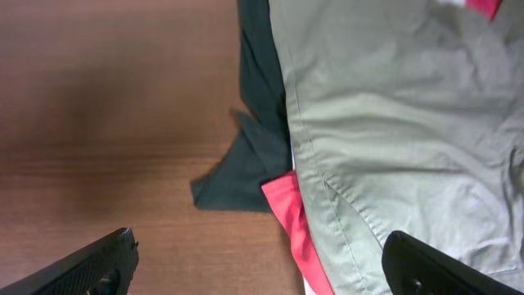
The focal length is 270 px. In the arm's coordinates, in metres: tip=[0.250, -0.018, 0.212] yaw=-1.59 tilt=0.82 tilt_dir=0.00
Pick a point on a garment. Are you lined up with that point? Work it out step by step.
Garment: at (403, 68)
Where the gripper would land if it went straight down: (263, 252)
Error right in the picture ≈ 0.189 m
Error up in the picture ≈ 0.233 m
Picture right, in the arm's axes = (cos(yaw), sin(yaw)) = (cos(-1.59), sin(-1.59)) = (-0.019, -1.000)
Picture up, in the arm's axes = (-sin(yaw), cos(yaw)) = (1.000, -0.019)
Move = error right × picture right + error up × picture up = 0.189 × (-0.019, -1.000) + 0.233 × (1.000, -0.019) = (0.229, -0.193) m
Target = tip + move = (0.250, -0.018) + (0.229, -0.193) = (0.479, -0.211) m
Distance to move = √(0.229² + (-0.193)²) = 0.299 m
Lined up (within 0.02 m)? 0.299 ≥ 0.02, so no
